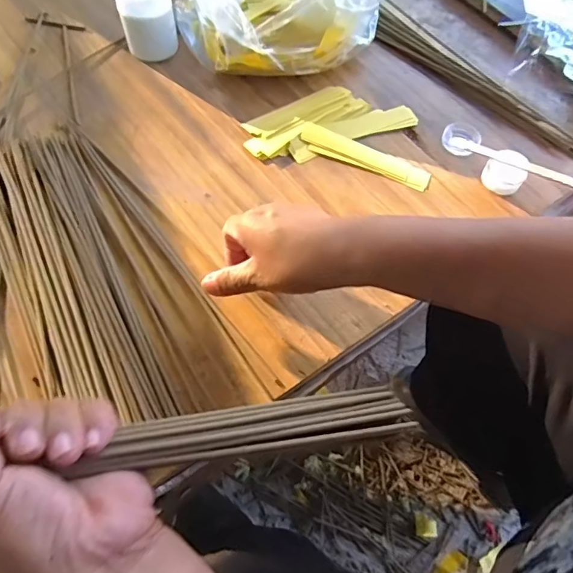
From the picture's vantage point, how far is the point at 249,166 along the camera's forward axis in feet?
1.479

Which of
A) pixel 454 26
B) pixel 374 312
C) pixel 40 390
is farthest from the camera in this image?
pixel 454 26

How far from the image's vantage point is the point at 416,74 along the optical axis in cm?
51.8

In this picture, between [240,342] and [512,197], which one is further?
[512,197]

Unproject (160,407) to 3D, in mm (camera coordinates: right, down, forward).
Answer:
(-89, 86, 336)

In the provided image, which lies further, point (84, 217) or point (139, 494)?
point (84, 217)

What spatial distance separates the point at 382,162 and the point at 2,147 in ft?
1.166

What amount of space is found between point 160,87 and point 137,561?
17.59 inches

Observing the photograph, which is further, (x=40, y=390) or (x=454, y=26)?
(x=454, y=26)

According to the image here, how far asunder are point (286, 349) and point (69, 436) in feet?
0.602

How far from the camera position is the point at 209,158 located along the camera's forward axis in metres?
0.454

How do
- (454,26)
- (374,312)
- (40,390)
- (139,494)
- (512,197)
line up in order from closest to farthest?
(139,494)
(40,390)
(374,312)
(512,197)
(454,26)

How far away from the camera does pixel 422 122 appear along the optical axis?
48.9 centimetres

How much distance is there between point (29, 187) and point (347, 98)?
0.320 meters

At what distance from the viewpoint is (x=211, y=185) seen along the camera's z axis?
0.438 meters

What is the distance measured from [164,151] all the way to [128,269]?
0.436 ft

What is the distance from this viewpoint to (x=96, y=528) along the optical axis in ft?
0.666

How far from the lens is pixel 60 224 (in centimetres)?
40.0

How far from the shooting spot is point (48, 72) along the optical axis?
0.499 metres

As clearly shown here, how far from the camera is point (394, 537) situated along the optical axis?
2.262ft

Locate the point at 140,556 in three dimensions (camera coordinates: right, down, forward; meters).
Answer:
(-0.063, 0.118, 0.210)

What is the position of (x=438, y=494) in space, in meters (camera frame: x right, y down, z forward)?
(0.229, 0.313, 0.717)

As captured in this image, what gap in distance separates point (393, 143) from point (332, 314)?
7.91 inches
